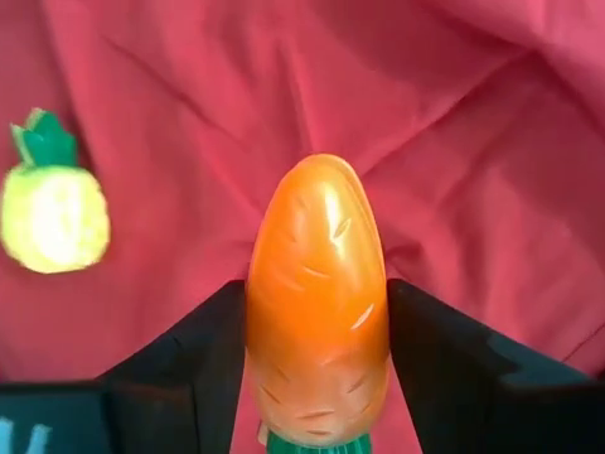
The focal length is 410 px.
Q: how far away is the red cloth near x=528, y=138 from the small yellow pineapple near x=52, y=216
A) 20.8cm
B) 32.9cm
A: A
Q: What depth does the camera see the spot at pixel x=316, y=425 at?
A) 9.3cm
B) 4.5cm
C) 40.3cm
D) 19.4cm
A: A
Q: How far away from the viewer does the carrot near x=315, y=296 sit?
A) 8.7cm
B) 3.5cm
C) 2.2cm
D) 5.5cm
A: A
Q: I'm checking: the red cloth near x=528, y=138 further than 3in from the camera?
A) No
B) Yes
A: B
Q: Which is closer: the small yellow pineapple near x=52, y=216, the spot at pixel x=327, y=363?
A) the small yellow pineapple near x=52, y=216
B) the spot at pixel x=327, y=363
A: B
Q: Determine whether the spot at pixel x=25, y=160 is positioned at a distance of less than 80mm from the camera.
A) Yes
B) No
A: B
